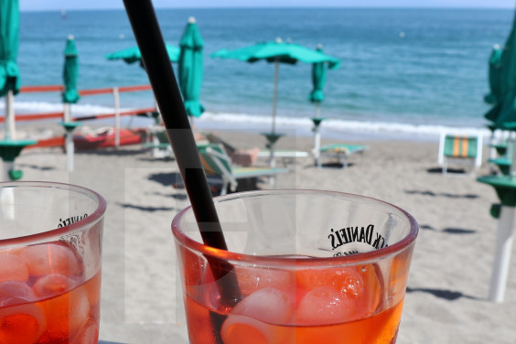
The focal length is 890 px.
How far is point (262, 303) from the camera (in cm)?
31.3
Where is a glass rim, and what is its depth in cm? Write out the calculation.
Location: (293, 261)
Edge pixels: (174, 234), (415, 234)
Size in the image = 415 - 174 = 241 px
Physical size ~ 8.4 cm
Distance = focal length * physical size / size in the image = 890 * 8.4 / 241 = 31.0 cm
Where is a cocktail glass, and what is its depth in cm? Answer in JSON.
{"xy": [293, 331], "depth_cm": 31.4}
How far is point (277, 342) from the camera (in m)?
0.315
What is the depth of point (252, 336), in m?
0.316
